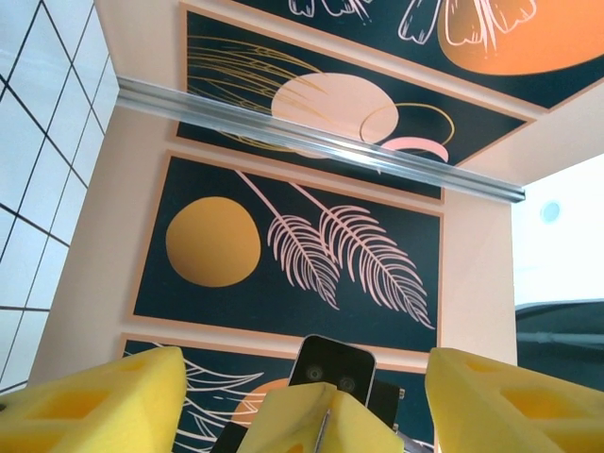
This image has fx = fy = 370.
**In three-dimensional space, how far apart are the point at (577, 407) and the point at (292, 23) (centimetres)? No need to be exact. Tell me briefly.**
roughly 57cm

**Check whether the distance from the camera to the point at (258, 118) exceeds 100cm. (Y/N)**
N

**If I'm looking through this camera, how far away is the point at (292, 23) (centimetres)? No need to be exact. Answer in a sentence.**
The camera is 53cm from the point at (292, 23).

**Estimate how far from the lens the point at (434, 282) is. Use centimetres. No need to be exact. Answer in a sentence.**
I'd say 83cm.

